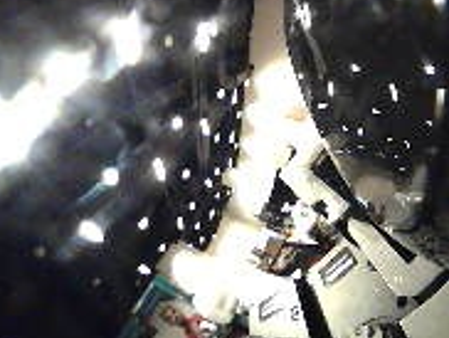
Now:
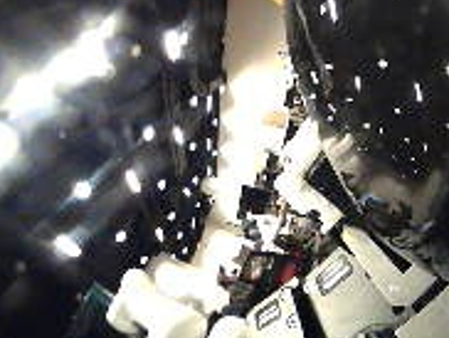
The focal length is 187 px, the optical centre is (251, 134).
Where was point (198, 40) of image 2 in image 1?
[228, 33]
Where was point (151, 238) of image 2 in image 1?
[171, 227]
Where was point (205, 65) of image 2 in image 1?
[233, 58]
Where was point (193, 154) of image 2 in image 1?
[217, 146]
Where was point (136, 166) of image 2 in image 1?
[162, 155]
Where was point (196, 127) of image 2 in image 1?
[221, 119]
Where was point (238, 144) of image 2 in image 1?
[259, 137]
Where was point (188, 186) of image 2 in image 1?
[210, 177]
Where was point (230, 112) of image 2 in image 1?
[254, 106]
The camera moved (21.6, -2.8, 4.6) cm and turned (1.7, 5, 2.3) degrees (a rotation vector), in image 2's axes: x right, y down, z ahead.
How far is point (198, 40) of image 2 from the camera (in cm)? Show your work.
Same point in image 1: (228, 33)
Lens distortion: too large to triangulate
Depth by eye ≈ 431.6 cm
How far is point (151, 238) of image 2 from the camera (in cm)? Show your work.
Same point in image 1: (171, 227)
Lens distortion: too large to triangulate
Depth by eye ≈ 462.2 cm
